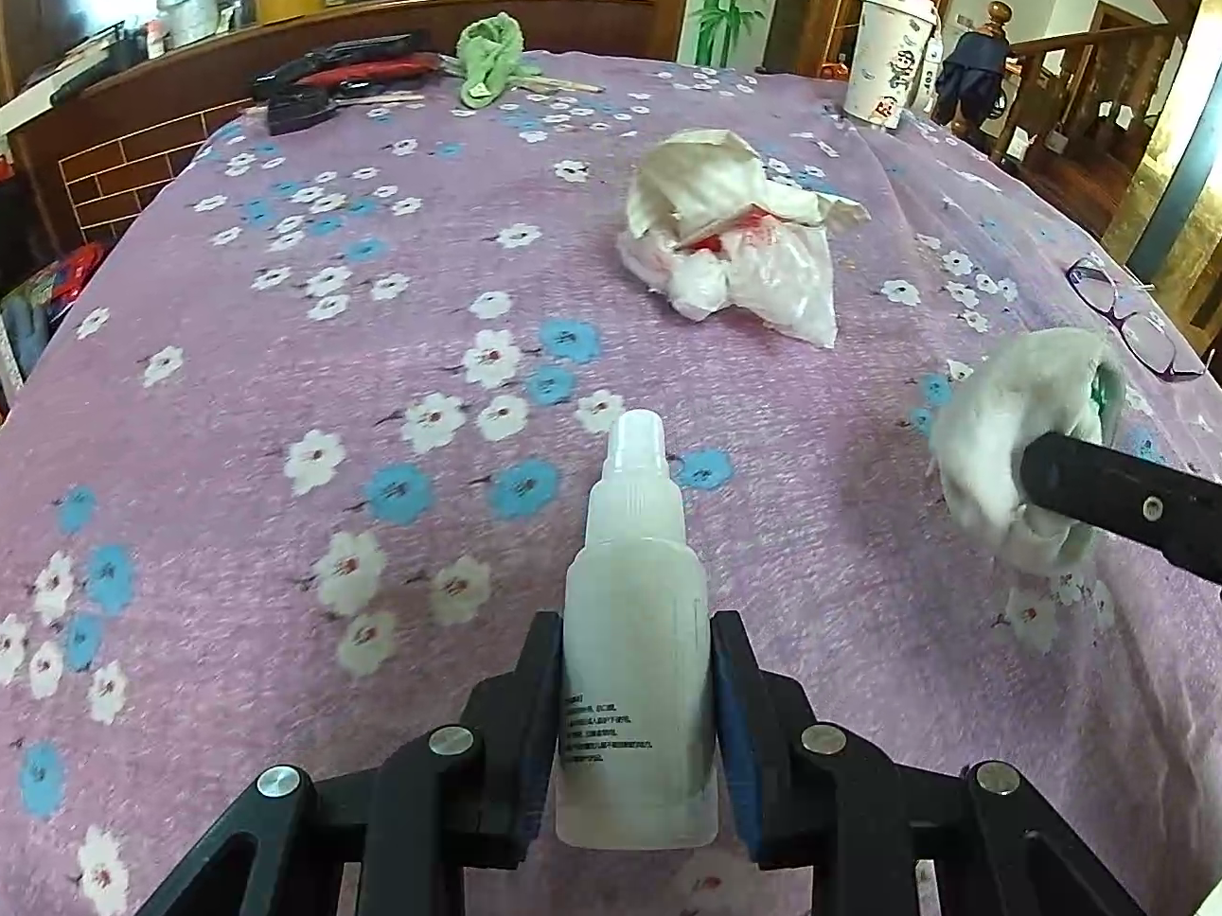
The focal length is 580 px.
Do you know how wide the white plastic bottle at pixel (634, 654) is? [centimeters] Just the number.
2.7
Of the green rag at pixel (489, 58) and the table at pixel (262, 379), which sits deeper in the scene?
green rag
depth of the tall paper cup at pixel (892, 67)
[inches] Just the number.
19.0
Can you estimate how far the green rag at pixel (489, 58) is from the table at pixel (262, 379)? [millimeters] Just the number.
423
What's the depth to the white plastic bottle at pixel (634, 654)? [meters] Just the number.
0.099
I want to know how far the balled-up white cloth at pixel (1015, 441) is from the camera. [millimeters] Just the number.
123
